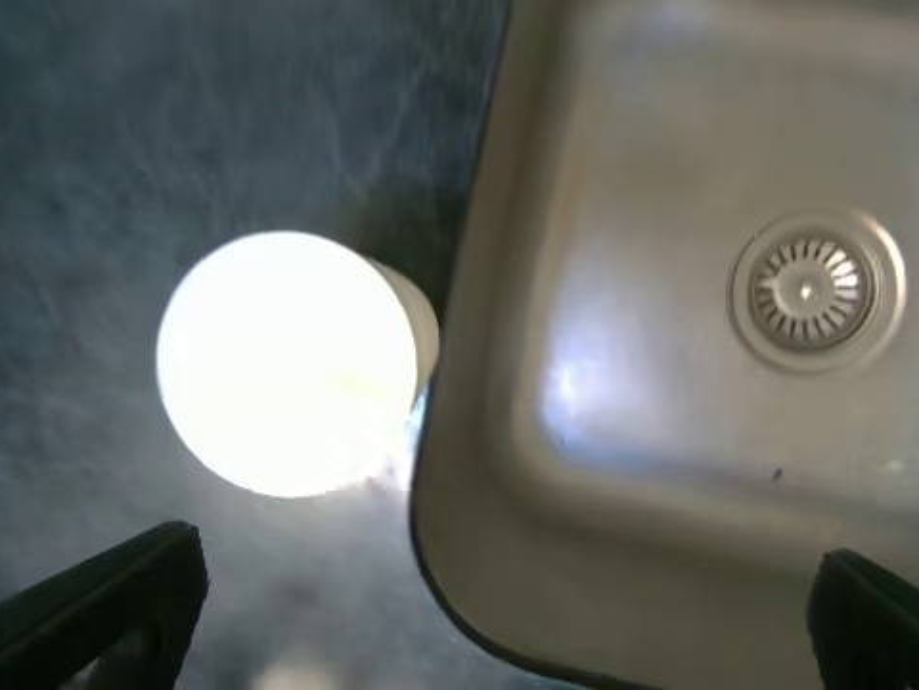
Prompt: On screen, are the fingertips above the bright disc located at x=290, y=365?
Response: no

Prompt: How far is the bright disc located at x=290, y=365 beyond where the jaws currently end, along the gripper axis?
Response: about 73 mm

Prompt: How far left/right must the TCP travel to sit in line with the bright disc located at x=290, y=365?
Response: left 59 mm

